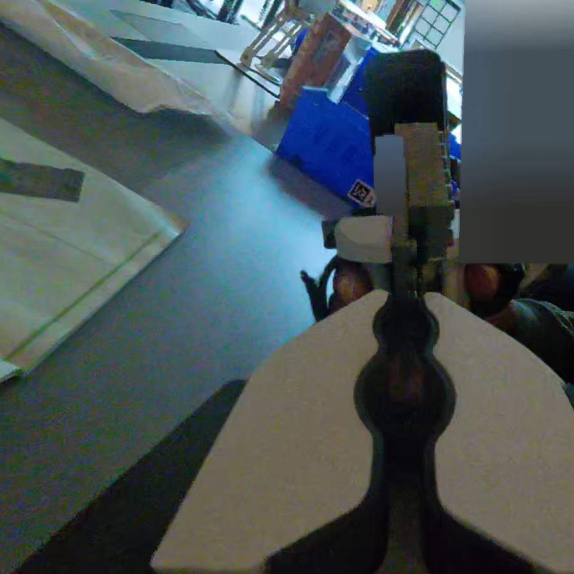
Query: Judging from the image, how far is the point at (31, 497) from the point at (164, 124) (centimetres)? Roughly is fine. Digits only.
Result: 43
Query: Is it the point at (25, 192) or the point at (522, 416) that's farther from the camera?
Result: point at (25, 192)
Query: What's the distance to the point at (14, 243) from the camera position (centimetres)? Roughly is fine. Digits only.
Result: 31
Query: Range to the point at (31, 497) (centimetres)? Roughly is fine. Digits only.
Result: 21
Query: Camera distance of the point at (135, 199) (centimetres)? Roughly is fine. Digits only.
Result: 41
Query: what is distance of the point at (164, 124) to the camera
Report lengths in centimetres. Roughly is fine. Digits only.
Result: 57
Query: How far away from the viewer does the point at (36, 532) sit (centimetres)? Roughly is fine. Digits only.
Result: 20
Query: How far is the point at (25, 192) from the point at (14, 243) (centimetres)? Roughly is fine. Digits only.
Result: 6
